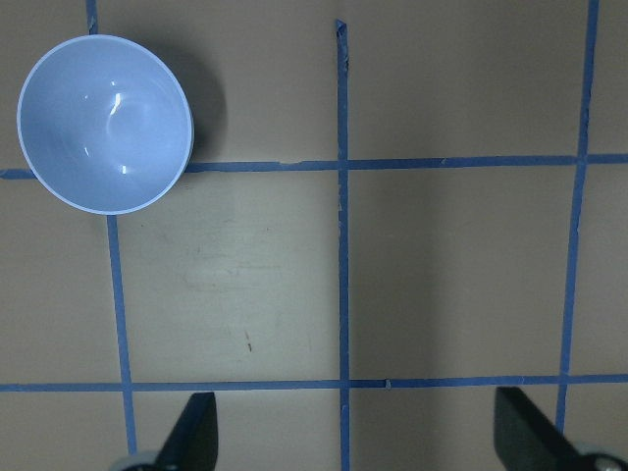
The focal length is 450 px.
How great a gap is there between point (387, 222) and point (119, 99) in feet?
0.95

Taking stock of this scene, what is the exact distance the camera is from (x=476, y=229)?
18.55 inches

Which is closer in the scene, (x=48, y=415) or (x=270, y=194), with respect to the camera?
(x=270, y=194)

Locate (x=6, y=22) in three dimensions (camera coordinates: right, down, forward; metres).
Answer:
(-0.301, -0.209, 0.438)

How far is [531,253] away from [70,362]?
51.0cm

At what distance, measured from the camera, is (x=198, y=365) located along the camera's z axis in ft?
1.64

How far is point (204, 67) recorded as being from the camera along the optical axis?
445mm

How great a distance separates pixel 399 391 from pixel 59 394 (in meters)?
0.38

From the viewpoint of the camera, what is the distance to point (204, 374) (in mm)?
501

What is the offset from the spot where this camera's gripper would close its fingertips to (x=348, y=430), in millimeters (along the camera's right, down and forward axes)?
(24, 160, 352)

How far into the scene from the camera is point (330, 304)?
487 millimetres

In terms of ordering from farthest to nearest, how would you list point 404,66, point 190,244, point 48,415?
1. point 48,415
2. point 190,244
3. point 404,66

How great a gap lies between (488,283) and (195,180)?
12.73 inches

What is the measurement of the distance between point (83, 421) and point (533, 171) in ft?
1.83

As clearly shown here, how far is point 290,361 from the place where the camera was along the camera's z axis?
49.8 centimetres

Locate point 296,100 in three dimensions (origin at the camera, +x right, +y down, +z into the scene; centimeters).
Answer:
(-2.0, -13.5, 45.0)

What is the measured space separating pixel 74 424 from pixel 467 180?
1.666 ft

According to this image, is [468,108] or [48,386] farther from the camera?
[48,386]

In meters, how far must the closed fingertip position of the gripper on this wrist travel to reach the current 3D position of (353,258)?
0.32

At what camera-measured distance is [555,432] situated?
11.6cm

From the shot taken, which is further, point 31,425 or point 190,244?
point 31,425

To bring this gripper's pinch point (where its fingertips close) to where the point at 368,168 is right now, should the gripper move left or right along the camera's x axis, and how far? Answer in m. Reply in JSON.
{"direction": "right", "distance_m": 0.040}

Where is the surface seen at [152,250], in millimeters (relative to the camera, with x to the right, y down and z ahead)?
(-172, 14, 477)

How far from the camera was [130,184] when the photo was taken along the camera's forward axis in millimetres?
443

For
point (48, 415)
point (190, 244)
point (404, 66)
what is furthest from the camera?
point (48, 415)

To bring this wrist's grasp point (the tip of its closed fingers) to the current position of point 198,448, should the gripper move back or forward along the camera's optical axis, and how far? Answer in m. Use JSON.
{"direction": "back", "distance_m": 0.035}

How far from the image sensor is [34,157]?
15.62 inches
